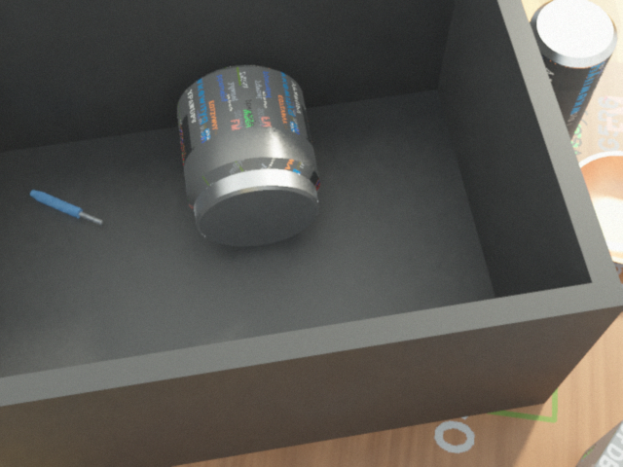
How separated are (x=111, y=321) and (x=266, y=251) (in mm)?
114

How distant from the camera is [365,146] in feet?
2.120

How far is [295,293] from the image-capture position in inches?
23.43

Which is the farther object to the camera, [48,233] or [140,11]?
[48,233]

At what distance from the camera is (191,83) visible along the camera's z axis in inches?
24.06

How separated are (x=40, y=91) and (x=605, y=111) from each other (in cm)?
40.8

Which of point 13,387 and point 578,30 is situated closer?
point 13,387

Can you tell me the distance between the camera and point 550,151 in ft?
1.471

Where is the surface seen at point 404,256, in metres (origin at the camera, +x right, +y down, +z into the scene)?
(0.064, 0.016, 0.607)

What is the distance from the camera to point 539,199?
1.551 ft

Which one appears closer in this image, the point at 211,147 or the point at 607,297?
the point at 607,297

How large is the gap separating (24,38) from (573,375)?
407 millimetres

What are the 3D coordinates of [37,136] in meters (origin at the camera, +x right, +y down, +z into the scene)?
(-0.197, -0.070, 0.637)

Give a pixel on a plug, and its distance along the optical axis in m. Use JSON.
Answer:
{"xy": [63, 206], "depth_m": 0.618}

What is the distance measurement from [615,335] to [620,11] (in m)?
0.279

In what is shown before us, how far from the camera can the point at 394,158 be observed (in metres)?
0.642

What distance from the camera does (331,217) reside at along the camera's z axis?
24.43 inches

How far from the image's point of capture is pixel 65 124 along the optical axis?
62.9cm
